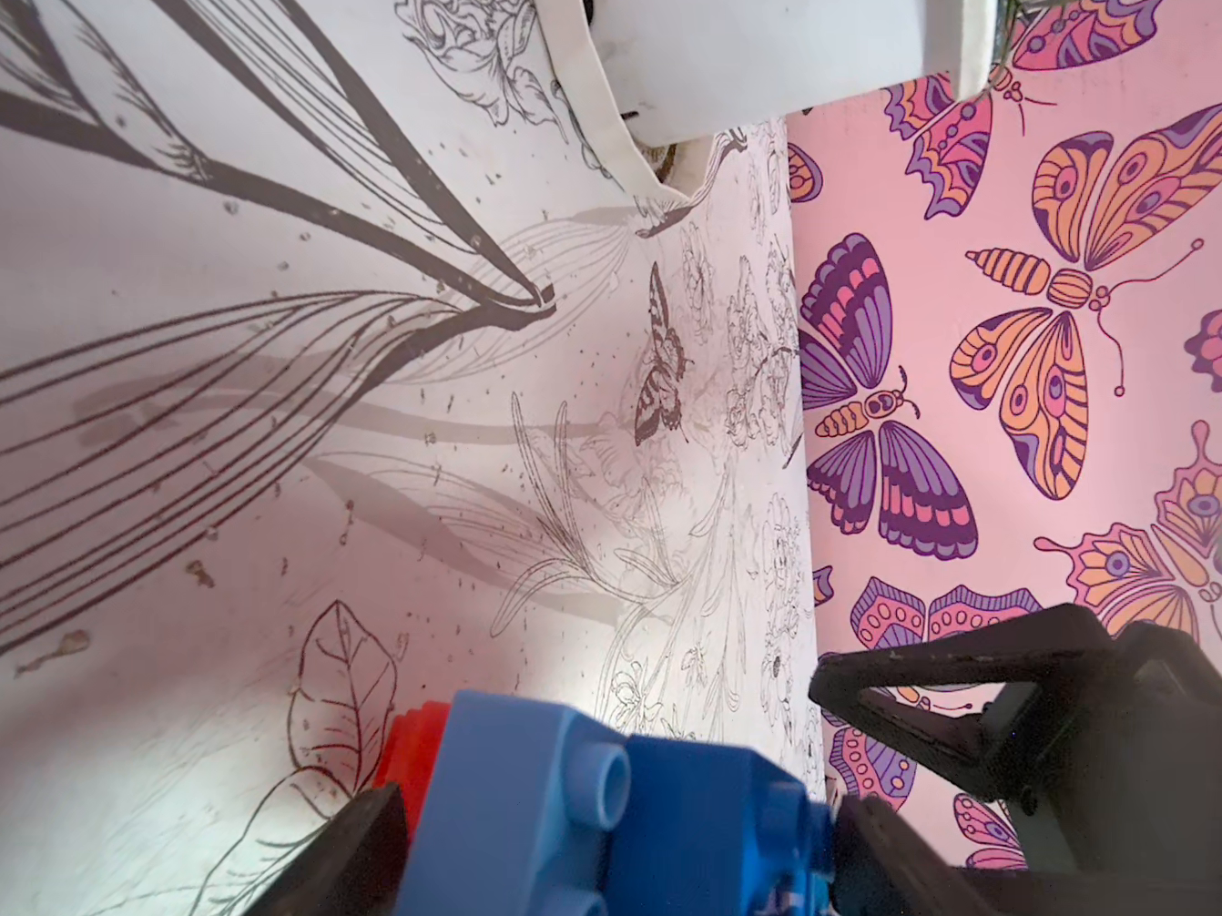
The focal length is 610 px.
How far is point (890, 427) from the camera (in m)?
0.646
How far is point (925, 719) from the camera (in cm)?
19.8
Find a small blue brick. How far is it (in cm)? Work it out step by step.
Pixel: (503, 915)
Edges: (417, 827), (599, 878)
Size in pixels = sqrt((599 - 417)^2 + (878 - 827)^2) = 189 px
Physical size: about 2.4 cm
Distance from the camera = focal length * physical size / size in pixels = 610 * 2.4 / 189 = 7.7 cm
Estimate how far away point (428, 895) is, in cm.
7.6
